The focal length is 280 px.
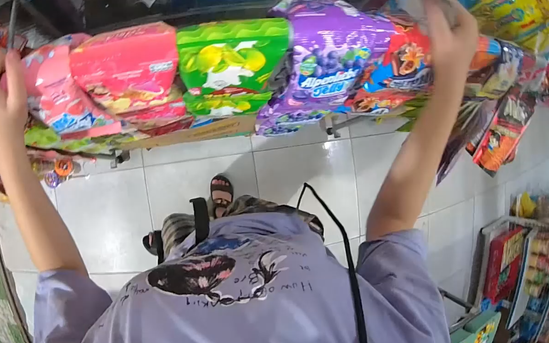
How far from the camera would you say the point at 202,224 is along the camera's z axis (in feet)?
1.402

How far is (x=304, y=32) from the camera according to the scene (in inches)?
8.29

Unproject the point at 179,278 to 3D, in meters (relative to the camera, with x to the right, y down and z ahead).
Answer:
(-0.075, 0.091, 0.213)

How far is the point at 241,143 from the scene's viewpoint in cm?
127.2

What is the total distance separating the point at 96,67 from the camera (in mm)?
177

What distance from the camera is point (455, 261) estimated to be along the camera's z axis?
5.122ft

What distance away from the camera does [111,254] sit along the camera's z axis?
113.8 cm

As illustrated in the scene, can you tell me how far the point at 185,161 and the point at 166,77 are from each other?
104.9cm

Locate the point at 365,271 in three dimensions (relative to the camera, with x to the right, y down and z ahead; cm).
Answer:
(9.6, 10.1, 26.6)

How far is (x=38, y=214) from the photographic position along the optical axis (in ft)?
0.689

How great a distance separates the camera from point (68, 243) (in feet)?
0.857

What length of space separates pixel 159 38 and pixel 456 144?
1.810 ft

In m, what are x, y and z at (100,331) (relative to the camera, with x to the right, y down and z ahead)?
(-0.131, 0.135, 0.168)

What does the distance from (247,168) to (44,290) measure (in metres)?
1.054

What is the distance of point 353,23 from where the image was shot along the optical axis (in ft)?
0.707

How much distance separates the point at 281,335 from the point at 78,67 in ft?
0.835
